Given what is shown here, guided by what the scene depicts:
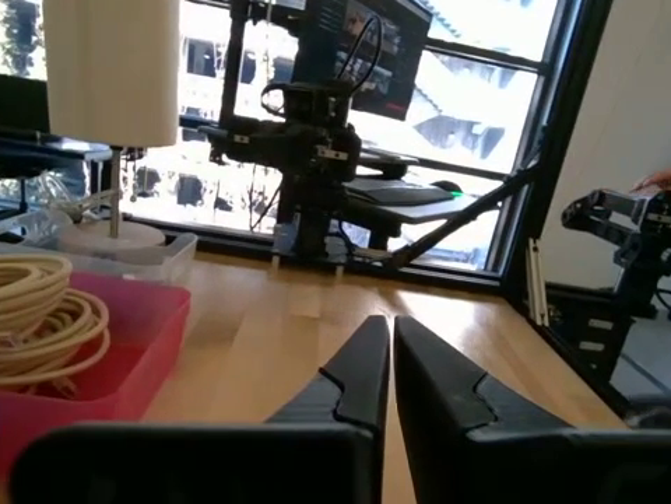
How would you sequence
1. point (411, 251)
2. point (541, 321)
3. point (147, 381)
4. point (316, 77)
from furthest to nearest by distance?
point (316, 77)
point (411, 251)
point (541, 321)
point (147, 381)

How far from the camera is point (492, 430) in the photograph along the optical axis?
2.20 inches

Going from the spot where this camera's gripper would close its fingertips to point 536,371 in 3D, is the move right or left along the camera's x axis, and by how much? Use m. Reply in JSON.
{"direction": "right", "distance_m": 0.235}

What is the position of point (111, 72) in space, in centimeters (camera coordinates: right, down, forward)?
(-26.2, -21.0, 53.3)

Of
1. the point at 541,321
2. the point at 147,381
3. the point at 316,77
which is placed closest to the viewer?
the point at 147,381

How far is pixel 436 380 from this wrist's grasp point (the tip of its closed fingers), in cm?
3.8

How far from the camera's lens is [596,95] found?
3031 millimetres

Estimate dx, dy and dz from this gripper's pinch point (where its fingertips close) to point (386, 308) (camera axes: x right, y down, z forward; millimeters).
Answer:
(62, 62, 546)

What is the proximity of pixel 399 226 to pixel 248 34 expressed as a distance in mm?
780

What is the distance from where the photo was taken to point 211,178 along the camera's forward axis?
2726mm

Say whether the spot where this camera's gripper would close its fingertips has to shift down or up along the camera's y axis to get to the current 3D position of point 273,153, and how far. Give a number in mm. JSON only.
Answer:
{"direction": "up", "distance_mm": 146}

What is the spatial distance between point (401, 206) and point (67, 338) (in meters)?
0.845

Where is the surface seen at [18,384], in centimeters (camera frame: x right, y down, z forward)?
(-21.7, 9.1, 31.1)

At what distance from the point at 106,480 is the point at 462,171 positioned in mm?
3779

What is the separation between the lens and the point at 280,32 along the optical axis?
4.401 ft

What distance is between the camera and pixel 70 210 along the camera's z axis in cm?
65.1

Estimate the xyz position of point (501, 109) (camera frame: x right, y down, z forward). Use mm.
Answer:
(1290, -1104, 3485)

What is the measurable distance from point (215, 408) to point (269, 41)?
122.6 cm

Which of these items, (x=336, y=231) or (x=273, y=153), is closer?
(x=273, y=153)

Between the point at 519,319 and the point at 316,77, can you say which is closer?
the point at 519,319

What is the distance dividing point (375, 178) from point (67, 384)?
43.12 inches

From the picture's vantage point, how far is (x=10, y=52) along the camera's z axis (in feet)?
8.811

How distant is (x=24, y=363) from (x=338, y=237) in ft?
1.934

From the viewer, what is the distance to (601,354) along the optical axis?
31.96 inches

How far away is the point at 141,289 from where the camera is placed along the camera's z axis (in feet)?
1.429

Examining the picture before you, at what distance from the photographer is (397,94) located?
4.984 ft

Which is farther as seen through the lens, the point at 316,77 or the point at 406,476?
the point at 316,77
